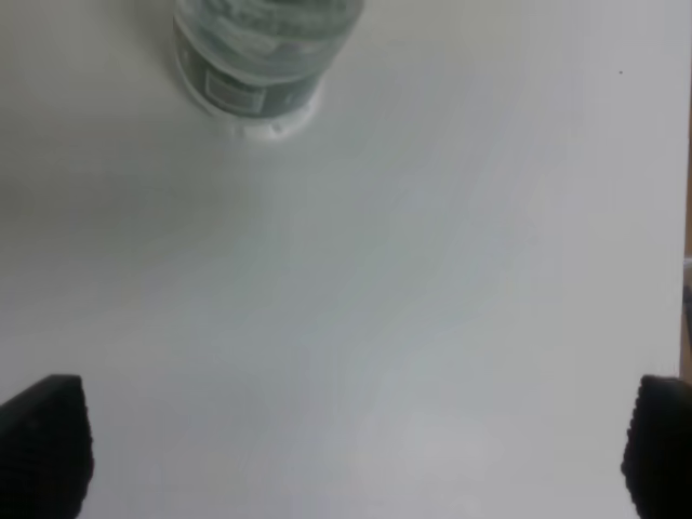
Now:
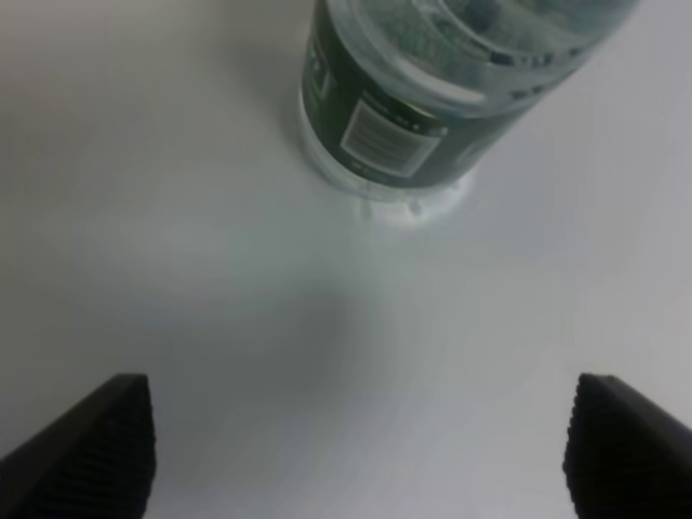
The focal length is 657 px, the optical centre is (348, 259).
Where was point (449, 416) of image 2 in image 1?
[306, 275]
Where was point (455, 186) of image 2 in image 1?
[306, 108]
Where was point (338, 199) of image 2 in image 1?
[217, 123]
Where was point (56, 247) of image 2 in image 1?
[6, 172]
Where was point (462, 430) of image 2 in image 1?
[316, 284]
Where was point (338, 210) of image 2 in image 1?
[217, 131]
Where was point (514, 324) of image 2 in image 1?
[352, 208]
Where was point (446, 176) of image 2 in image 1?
[285, 109]
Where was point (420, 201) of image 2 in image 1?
[279, 122]
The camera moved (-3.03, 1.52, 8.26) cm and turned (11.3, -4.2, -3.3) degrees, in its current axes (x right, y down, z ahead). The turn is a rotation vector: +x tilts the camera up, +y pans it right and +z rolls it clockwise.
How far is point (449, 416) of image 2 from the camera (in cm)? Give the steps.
Same point in image 1: (306, 275)
Lens distortion: small
Without the rotation = (306, 275) rotated by (-11.3, 4.2, 3.3) degrees = (349, 406)
Shift in x = 349 - 449 = -100 px
Pixels from centre = 349 - 348 = 1 px
Depth = (focal length * move right - pixels from centre * move ahead) / shift = (657 * (-3.03) - 1 * 8.26) / (-100) = (-1990.71 - 8.26) / (-100) = -1998.97 / (-100) = 20.0 cm
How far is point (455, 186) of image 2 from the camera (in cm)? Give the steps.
Same point in image 1: (306, 108)
Lens distortion: small
Without the rotation = (306, 108) rotated by (-11.3, 4.2, 3.3) degrees = (360, 240)
Shift in x = 360 - 455 = -95 px
Pixels from centre = 360 - 348 = 12 px
Depth = (focal length * move right - pixels from centre * move ahead) / shift = (657 * (-3.03) - 12 * 8.26) / (-95) = (-1990.71 - 99.12) / (-95) = -2089.83 / (-95) = 22.0 cm
